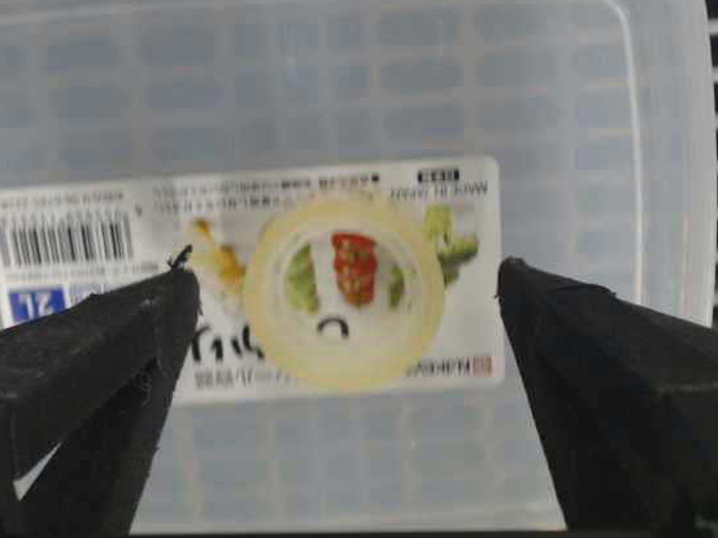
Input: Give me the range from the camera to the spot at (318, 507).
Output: 204 millimetres
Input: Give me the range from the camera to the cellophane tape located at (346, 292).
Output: 185 millimetres
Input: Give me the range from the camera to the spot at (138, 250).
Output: 184 millimetres
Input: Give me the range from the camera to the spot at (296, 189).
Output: 180 millimetres
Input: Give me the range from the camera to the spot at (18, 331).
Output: 125 millimetres
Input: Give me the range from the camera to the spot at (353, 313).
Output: 186 millimetres
